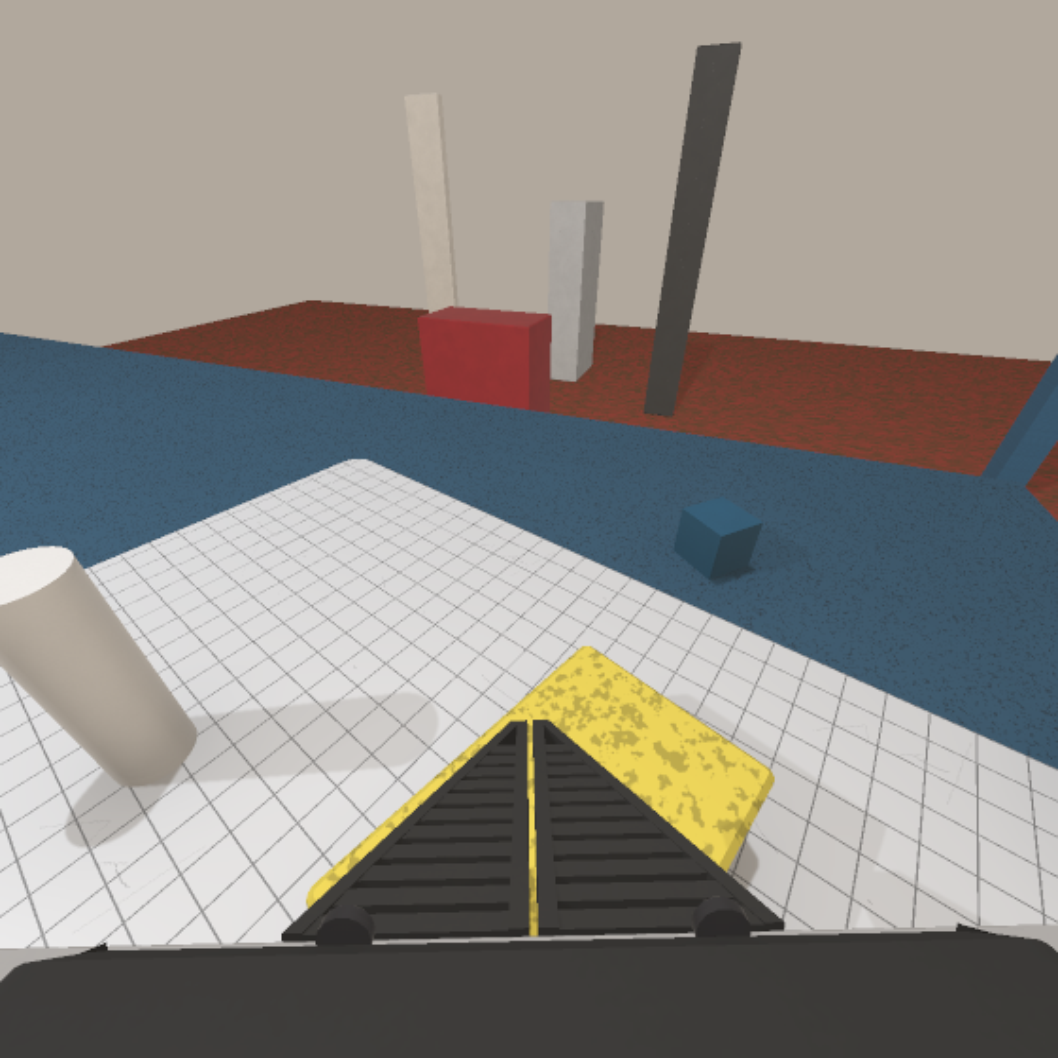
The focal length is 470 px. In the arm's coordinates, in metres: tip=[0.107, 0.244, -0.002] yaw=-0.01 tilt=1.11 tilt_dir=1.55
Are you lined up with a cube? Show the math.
Cube: at (716, 537)
Going straight down, the gripper lands at: (529, 825)
Error right in the image: about 0.098 m
Error up in the image: about 0.138 m
Image right, in the arm's axes = (cos(yaw), sin(yaw)) = (cos(-0.01), sin(-0.01)) = (1.000, -0.010)
Image up, in the arm's axes = (-sin(yaw), cos(yaw)) = (0.010, 1.000)
Move = error right * image right + error up * image up = 0.098 * (1.000, -0.010) + 0.138 * (0.010, 1.000) = (0.099, 0.137) m
Goal = tip + move = (0.107, 0.244) + (0.099, 0.137) = (0.206, 0.381) m
Distance to move = sqrt(0.099^2 + 0.137^2) = 0.169 m
Lined up (within 0.02 m)? 0.169 >= 0.02, so no
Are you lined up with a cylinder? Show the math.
Cylinder: at (87, 667)
Going straight down, the gripper lands at: (529, 825)
Error right in the image: about -0.126 m
Error up in the image: about 0.035 m
Image right, in the arm's axes = (cos(yaw), sin(yaw)) = (cos(-0.01), sin(-0.01)) = (1.000, -0.010)
Image up, in the arm's axes = (-sin(yaw), cos(yaw)) = (0.010, 1.000)
Move = error right * image right + error up * image up = -0.126 * (1.000, -0.010) + 0.035 * (0.010, 1.000) = (-0.126, 0.036) m
Goal = tip + move = (0.107, 0.244) + (-0.126, 0.036) = (-0.019, 0.280) m
Distance to move = sqrt((-0.126)^2 + 0.036^2) = 0.131 m
Lined up (within 0.02 m)? 0.131 >= 0.02, so no
